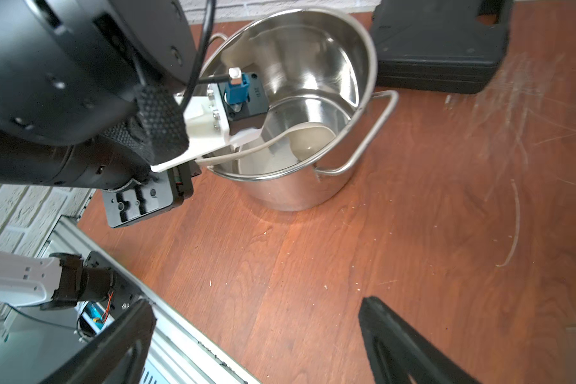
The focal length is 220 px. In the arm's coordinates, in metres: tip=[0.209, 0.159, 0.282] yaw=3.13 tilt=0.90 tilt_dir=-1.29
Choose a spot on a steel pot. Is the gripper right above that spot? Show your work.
Steel pot: at (308, 50)
Going straight down, the gripper lands at: (319, 292)
Gap right in the image ≈ 0.026 m, after correcting for the viewing angle (in raw pixels, the point is left of the landing spot)
Gap up in the image ≈ 0.350 m
Image right, in the arm's axes = (cos(yaw), sin(yaw)) = (cos(3.13), sin(3.13)) = (-1.000, 0.012)
Image up, in the arm's axes = (-sin(yaw), cos(yaw)) = (-0.012, -1.000)
Move = gap right × image right + gap up × image up = 0.026 × (-1.000, 0.012) + 0.350 × (-0.012, -1.000) = (-0.030, -0.350) m
New position = tip + move = (0.209, 0.159) + (-0.030, -0.350) = (0.179, -0.191) m
Length of the move = √((-0.030)² + (-0.350)²) = 0.351 m
Lined up (within 0.02 m)? 0.351 ≥ 0.02, so no
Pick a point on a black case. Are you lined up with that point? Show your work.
Black case: at (440, 51)
Going straight down, the gripper lands at: (319, 292)
Gap right in the image ≈ 0.215 m
Gap up in the image ≈ 0.317 m
Image right, in the arm's axes = (cos(yaw), sin(yaw)) = (cos(3.13), sin(3.13)) = (-1.000, 0.012)
Image up, in the arm's axes = (-sin(yaw), cos(yaw)) = (-0.012, -1.000)
Move = gap right × image right + gap up × image up = 0.215 × (-1.000, 0.012) + 0.317 × (-0.012, -1.000) = (-0.219, -0.314) m
New position = tip + move = (0.209, 0.159) + (-0.219, -0.314) = (-0.010, -0.155) m
Length of the move = √((-0.219)² + (-0.314)²) = 0.383 m
Lined up (within 0.02 m)? 0.383 ≥ 0.02, so no
